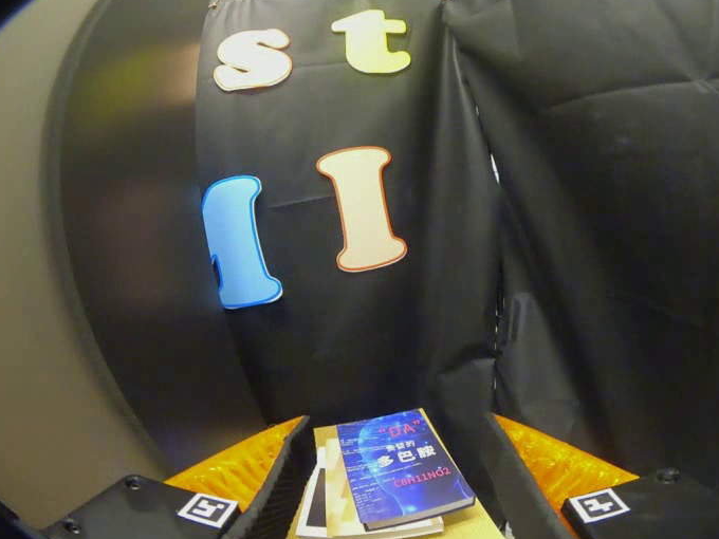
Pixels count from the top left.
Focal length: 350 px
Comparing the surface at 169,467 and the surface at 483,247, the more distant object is the surface at 483,247.
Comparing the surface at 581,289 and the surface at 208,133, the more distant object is the surface at 208,133.
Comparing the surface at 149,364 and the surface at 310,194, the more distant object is the surface at 310,194.
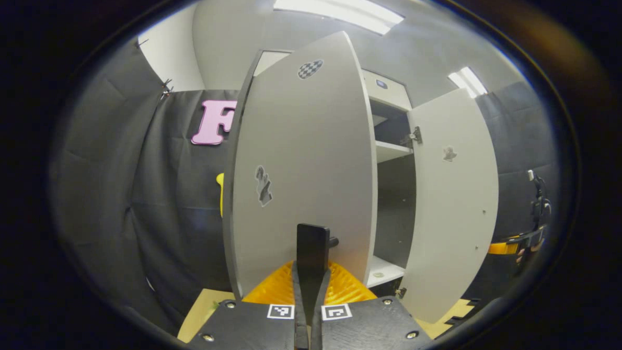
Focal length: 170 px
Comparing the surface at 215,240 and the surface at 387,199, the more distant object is the surface at 215,240.
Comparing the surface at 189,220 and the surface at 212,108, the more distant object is the surface at 212,108.
